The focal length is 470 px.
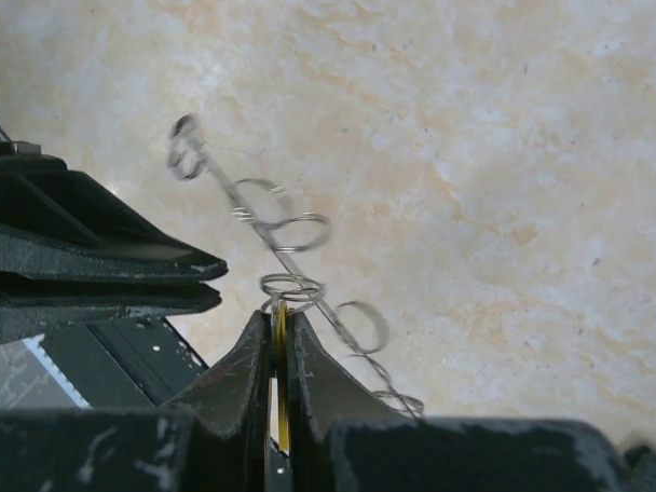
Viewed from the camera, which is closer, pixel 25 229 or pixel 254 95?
pixel 25 229

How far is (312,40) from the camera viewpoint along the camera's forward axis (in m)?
0.382

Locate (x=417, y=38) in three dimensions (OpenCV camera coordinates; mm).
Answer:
(69, -163, 373)

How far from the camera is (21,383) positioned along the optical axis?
43.7 cm

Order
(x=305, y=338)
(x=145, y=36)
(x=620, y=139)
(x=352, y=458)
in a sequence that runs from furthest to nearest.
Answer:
1. (x=145, y=36)
2. (x=620, y=139)
3. (x=305, y=338)
4. (x=352, y=458)

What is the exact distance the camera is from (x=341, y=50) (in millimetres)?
380

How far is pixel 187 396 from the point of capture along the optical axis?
0.079 meters

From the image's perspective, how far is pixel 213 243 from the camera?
0.408 m

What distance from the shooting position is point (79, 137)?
1.358 feet

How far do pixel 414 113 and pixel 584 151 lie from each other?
13.0cm

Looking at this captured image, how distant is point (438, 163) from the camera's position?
1.245 feet

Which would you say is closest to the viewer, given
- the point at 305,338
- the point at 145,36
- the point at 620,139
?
the point at 305,338

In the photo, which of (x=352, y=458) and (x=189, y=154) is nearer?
(x=352, y=458)

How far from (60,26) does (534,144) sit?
420 millimetres

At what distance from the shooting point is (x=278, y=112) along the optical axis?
1.281 ft

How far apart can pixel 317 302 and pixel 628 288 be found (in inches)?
9.52

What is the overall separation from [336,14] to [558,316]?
29.9 cm

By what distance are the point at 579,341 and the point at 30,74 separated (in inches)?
20.91

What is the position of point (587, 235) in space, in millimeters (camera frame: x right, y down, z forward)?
(199, -8, 372)

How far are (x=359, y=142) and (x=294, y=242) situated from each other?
99 millimetres

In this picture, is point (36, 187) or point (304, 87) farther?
point (304, 87)

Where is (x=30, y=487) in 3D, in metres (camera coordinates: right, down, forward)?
(-0.019, 0.016, 0.029)

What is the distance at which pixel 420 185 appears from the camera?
1.256 feet
